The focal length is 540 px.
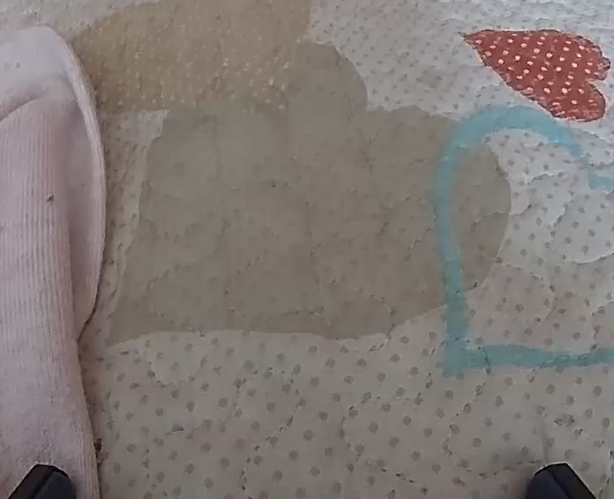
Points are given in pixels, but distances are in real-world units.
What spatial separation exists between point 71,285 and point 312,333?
0.064 meters

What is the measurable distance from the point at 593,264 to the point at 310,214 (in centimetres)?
7.9

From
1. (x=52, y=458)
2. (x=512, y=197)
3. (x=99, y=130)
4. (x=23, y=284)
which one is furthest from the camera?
(x=99, y=130)

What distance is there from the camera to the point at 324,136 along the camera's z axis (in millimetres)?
168

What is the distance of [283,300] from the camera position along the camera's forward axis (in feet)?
0.437

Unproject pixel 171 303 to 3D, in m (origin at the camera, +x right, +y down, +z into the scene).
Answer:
(-0.035, 0.014, 0.135)

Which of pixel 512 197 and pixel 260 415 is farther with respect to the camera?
pixel 512 197

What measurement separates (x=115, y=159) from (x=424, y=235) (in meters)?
0.105

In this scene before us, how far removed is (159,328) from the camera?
131mm

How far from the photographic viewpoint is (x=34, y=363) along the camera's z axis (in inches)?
4.41

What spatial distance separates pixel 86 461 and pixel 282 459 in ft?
0.142

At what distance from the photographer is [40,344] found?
0.115 m

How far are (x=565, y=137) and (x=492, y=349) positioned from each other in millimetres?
84

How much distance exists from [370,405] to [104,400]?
2.46 inches

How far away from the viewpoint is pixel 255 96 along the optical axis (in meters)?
0.183

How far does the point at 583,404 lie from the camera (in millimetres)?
108

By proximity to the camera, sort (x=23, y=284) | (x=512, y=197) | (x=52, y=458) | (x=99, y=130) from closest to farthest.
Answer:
(x=52, y=458) < (x=23, y=284) < (x=512, y=197) < (x=99, y=130)

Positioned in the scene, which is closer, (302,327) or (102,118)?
(302,327)

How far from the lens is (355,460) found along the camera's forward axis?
0.105 meters

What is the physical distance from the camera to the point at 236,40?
20.6 centimetres

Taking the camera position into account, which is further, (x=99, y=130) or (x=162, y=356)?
(x=99, y=130)

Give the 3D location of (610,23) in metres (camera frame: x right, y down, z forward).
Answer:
(0.136, -0.107, 0.204)

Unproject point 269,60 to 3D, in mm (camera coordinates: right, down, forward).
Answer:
(-14, -71, 195)
